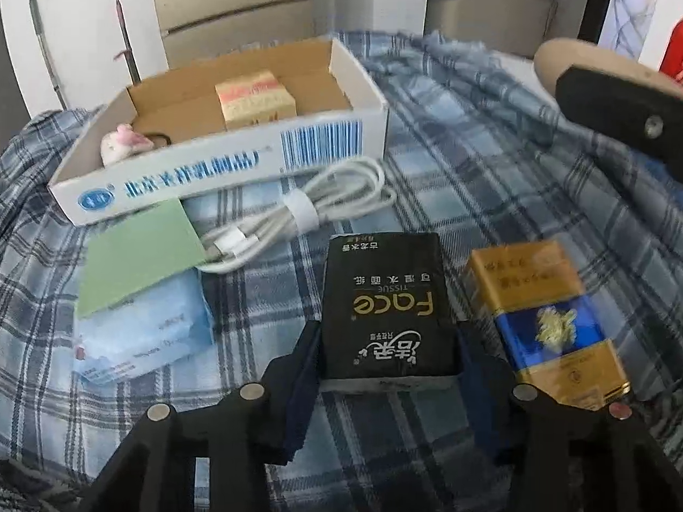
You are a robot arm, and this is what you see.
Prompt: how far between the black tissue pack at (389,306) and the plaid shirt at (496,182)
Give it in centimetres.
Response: 12.9 centimetres.

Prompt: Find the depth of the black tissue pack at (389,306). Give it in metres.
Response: 0.113 metres.

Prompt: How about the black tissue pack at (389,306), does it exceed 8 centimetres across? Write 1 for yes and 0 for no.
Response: 0

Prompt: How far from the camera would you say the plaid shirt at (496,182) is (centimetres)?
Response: 20.3 centimetres.

